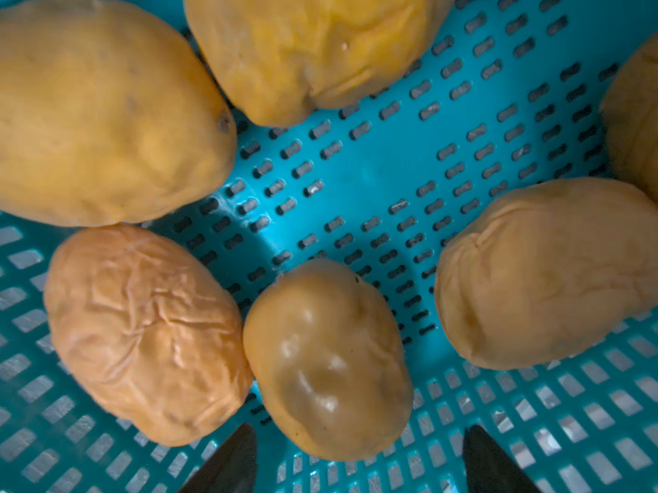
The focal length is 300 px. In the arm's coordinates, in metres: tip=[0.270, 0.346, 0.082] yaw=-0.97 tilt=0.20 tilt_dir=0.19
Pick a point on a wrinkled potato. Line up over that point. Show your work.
Wrinkled potato: pixel (145, 321)
Where the gripper would land: (364, 403)
Error right in the picture ≈ -0.074 m
Error up in the picture ≈ 0.030 m
Picture right, in the arm's axes = (cos(yaw), sin(yaw)) = (cos(-0.97), sin(-0.97)) = (0.565, -0.825)
Picture up, in the arm's axes = (-sin(yaw), cos(yaw)) = (0.825, 0.565)
Move = error right × picture right + error up × picture up = -0.074 × (0.565, -0.825) + 0.030 × (0.825, 0.565) = (-0.017, 0.078) m
New position = tip + move = (0.270, 0.346) + (-0.017, 0.078) = (0.253, 0.424) m
Distance to move = √((-0.017)² + 0.078²) = 0.080 m
Lined up before the move (within 0.02 m)? 0.080 ≥ 0.02, so no
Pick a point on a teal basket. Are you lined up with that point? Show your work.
Teal basket: pixel (655, 432)
Where the gripper would land: (364, 403)
Error right in the picture ≈ 0.102 m
Error up in the picture ≈ -0.005 m
Picture right, in the arm's axes = (cos(yaw), sin(yaw)) = (cos(-0.97), sin(-0.97)) = (0.565, -0.825)
Picture up, in the arm's axes = (-sin(yaw), cos(yaw)) = (0.825, 0.565)
Move = error right × picture right + error up × picture up = 0.102 × (0.565, -0.825) + (-0.005) × (0.825, 0.565) = (0.054, -0.087) m
New position = tip + move = (0.270, 0.346) + (0.054, -0.087) = (0.324, 0.259) m
Distance to move = √(0.054² + (-0.087)²) = 0.102 m
Lined up (within 0.02 m)? 0.102 ≥ 0.02, so no
